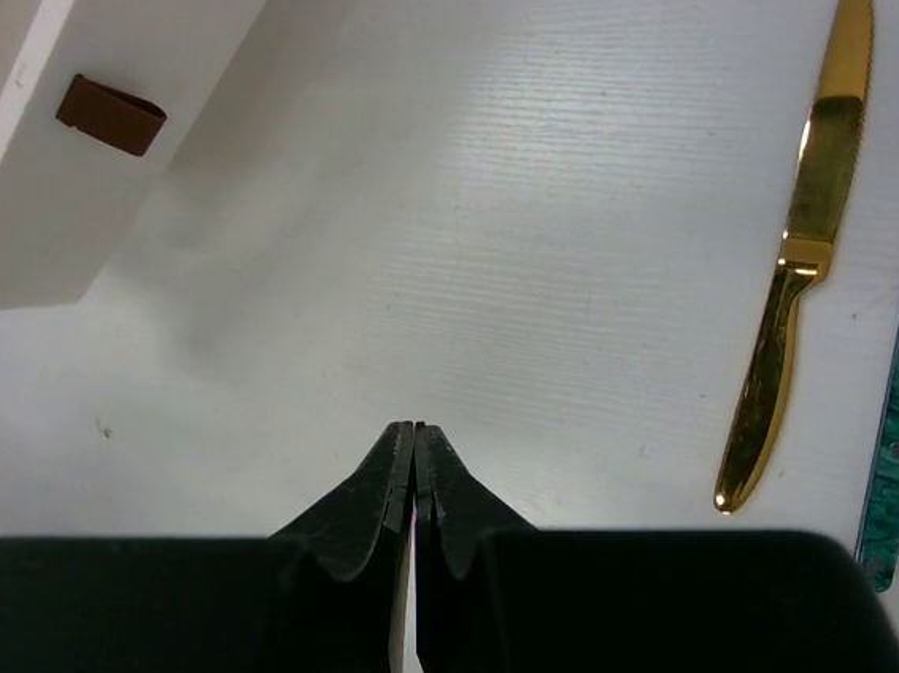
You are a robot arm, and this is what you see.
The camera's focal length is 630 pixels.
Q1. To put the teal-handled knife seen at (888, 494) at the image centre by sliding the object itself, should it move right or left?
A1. left

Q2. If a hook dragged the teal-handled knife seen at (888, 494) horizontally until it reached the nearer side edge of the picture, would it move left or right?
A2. right

